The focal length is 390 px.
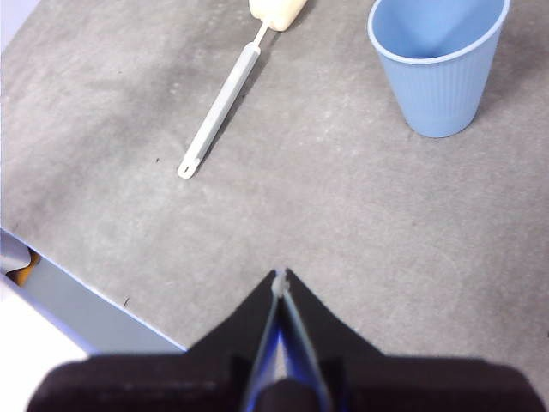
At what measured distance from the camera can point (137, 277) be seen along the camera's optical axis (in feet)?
1.262

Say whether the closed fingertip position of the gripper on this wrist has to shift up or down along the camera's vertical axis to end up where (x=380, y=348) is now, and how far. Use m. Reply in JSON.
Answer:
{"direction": "down", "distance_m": 0.077}

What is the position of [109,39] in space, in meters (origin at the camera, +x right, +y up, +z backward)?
(-0.255, 0.246, -0.576)

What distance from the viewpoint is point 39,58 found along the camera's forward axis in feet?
2.091

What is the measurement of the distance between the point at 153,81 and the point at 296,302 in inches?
18.30

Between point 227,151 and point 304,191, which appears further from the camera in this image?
point 227,151

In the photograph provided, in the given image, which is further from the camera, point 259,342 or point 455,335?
point 455,335

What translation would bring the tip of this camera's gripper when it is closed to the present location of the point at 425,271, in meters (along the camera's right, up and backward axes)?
(0.106, -0.024, -0.153)

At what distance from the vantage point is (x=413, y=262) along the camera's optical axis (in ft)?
0.960

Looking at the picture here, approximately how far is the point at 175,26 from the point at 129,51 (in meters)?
0.077

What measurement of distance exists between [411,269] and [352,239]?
0.169 feet

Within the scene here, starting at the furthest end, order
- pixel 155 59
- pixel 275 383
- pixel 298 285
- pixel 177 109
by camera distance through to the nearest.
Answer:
pixel 155 59
pixel 177 109
pixel 298 285
pixel 275 383

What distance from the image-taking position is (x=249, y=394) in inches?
2.93

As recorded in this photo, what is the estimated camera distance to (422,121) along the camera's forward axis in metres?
0.303

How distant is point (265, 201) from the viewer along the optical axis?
363 mm

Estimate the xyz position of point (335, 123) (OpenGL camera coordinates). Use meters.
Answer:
(0.052, 0.078, -0.367)

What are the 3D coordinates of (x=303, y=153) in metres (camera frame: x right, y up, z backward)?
(0.021, 0.049, -0.368)

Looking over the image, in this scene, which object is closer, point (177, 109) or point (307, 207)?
point (307, 207)

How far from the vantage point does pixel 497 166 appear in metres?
0.296

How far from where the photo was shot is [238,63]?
0.425 m

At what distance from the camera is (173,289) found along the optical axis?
363mm

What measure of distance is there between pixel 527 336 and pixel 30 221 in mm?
527

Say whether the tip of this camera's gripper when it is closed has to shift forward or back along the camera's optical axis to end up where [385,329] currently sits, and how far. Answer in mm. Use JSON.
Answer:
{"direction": "forward", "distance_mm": 149}

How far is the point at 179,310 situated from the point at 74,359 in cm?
12.1

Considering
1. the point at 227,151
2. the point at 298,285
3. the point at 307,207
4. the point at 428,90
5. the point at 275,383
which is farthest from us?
the point at 227,151

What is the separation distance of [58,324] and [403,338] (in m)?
0.340

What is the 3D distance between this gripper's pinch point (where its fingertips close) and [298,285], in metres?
0.018
